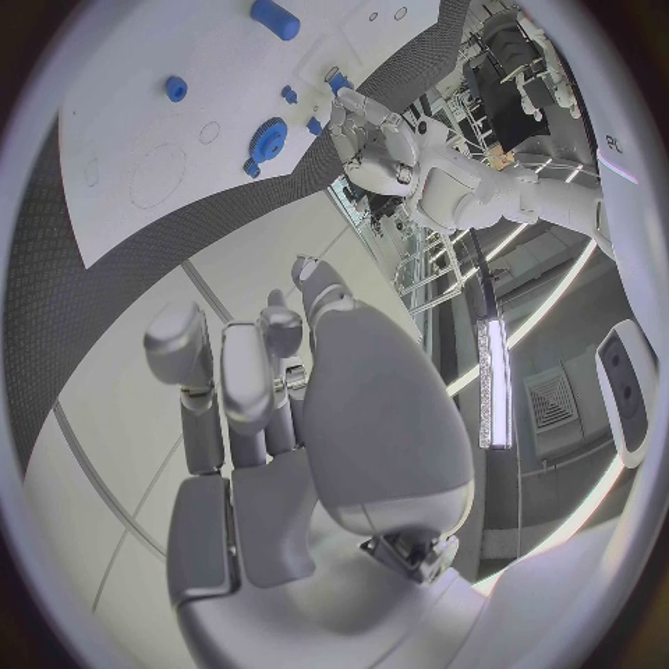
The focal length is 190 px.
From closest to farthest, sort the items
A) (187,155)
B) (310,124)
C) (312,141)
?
(187,155), (310,124), (312,141)

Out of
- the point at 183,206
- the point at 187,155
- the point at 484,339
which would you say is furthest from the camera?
the point at 484,339

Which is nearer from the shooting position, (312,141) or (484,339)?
(312,141)

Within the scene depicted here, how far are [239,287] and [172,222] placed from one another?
79.9 centimetres

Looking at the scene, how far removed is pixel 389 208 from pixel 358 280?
884mm

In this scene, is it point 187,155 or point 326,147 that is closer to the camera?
point 187,155

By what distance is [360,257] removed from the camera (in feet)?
5.02

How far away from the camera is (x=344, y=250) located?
1457 mm

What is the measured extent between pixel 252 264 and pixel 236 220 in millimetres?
686

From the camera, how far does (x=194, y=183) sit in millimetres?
178

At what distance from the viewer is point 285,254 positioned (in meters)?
1.16

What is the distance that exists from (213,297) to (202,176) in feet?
2.59

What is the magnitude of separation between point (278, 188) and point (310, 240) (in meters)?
0.91

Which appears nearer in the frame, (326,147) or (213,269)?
(326,147)

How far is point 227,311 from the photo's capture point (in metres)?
0.89

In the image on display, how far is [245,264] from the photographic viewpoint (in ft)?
3.27

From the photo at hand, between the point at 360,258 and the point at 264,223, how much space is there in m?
0.81

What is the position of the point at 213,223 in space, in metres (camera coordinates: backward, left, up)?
(-0.310, 0.229, 0.177)

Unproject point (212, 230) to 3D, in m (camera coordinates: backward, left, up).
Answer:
(-0.325, 0.242, 0.173)

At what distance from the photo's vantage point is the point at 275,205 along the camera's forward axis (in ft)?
1.64

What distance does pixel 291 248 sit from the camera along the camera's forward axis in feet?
3.92

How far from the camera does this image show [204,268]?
83.7 centimetres

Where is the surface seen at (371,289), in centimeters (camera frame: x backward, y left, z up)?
(-153.7, -35.9, 30.4)
